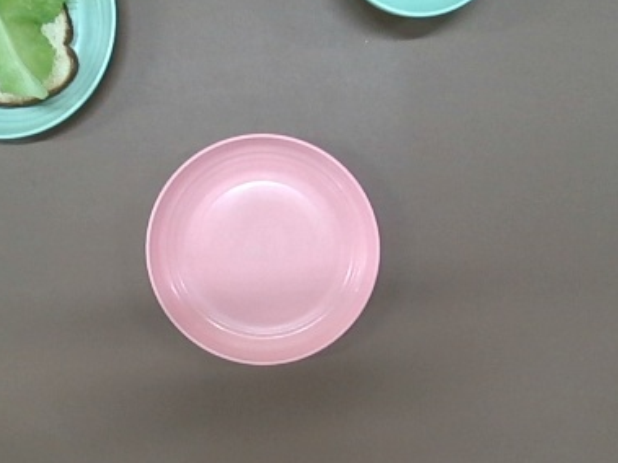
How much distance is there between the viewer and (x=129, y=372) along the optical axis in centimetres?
56.5

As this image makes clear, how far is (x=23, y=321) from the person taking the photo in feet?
1.818

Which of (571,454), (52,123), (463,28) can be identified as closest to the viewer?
(52,123)

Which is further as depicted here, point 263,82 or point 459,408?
point 459,408

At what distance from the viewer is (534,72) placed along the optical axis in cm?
55.6

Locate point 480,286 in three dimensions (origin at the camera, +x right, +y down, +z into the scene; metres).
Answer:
(0.152, 0.050, 0.573)

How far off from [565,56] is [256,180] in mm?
281

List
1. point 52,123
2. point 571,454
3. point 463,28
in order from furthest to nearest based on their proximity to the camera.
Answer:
point 571,454
point 463,28
point 52,123

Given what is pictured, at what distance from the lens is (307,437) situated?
579 millimetres

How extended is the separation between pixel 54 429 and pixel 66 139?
0.267 m

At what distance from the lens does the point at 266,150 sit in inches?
21.26

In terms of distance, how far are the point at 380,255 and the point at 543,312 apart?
158mm

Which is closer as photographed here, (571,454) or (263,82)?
(263,82)

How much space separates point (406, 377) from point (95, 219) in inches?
12.39

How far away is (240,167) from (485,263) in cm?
23.2

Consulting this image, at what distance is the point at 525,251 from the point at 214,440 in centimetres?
33.2

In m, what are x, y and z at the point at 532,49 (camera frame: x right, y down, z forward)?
(0.187, -0.152, 0.554)

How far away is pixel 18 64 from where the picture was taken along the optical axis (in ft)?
1.626

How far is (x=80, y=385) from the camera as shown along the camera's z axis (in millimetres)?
563

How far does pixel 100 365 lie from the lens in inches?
22.14

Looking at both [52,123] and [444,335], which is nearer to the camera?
[52,123]

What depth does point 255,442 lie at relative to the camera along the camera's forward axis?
57.7cm

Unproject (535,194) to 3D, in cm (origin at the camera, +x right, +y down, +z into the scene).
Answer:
(19.7, -3.1, 56.7)
